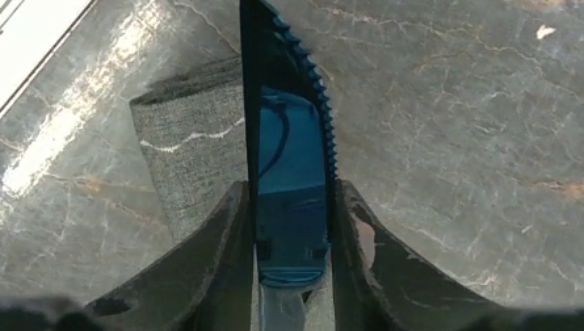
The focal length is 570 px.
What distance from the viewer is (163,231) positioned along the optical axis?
0.973 ft

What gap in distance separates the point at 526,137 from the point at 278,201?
0.745ft

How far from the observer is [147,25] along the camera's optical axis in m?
0.267

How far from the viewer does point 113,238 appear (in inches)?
11.55

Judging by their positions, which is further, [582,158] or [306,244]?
[582,158]

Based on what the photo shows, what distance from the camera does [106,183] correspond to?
285 mm

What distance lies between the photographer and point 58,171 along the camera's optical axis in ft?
0.917

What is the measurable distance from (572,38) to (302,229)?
9.45 inches

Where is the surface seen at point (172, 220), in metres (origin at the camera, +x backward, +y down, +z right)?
(-0.261, 0.024, -0.054)

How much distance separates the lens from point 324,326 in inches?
11.77

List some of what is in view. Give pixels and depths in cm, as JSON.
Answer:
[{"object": "napkin", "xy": [188, 130], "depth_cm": 24.3}, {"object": "blue knife", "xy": [289, 114], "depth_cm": 12.7}]

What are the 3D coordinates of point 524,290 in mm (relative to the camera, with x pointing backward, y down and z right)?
(-343, 75, 139)

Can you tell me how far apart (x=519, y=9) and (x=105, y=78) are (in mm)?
215

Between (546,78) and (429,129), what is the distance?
0.237 feet

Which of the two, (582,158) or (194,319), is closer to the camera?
(194,319)

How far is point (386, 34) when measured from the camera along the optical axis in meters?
0.287

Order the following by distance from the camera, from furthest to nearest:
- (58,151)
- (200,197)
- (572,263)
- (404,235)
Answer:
(572,263) > (404,235) > (58,151) > (200,197)

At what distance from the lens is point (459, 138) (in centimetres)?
30.9
